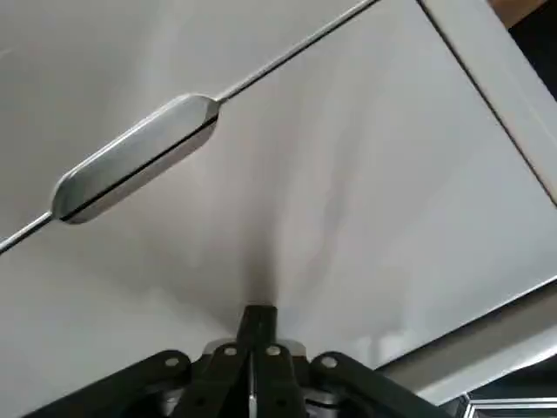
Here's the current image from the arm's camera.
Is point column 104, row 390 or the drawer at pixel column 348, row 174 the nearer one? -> point column 104, row 390
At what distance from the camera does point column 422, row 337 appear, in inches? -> 6.1 in
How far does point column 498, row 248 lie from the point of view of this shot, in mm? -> 147 mm
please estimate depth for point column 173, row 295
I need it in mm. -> 159 mm
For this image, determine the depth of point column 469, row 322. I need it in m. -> 0.153 m
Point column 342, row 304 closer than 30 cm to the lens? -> yes
